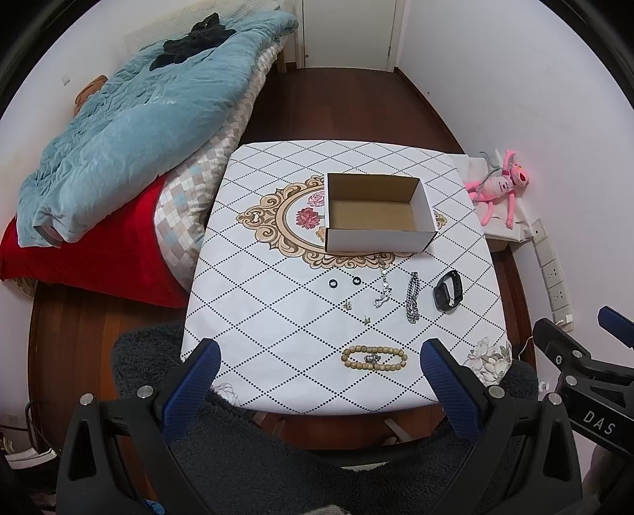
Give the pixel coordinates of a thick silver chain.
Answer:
(413, 297)

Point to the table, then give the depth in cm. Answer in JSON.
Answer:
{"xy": [277, 357], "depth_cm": 33.9}

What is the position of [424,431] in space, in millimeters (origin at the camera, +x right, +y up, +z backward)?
(360, -552, -636)

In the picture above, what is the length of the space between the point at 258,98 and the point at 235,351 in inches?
69.79

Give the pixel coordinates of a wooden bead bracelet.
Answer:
(375,359)

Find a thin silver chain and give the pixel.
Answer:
(386, 289)

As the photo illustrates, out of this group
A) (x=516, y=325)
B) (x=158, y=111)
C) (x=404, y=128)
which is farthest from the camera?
(x=404, y=128)

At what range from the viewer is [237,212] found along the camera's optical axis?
444 millimetres

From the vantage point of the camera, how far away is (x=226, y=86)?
49.4 centimetres

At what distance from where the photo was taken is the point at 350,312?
36.7 centimetres

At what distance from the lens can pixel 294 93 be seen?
143.9 cm

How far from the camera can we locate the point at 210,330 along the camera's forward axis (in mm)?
352

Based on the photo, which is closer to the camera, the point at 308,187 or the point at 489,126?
the point at 308,187

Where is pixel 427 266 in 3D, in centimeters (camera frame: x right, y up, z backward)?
(19.1, 0.6, -39.9)

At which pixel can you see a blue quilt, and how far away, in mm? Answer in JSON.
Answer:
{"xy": [131, 130], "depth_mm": 341}

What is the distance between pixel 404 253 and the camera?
408 millimetres

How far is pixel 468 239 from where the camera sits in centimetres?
42.3

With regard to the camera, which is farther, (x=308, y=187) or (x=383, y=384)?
(x=308, y=187)

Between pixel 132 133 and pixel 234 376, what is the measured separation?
0.53 metres

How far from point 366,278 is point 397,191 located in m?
0.18

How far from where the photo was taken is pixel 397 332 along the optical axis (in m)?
0.35

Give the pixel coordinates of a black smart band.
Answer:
[448,291]

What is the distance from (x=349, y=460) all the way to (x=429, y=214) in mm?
421
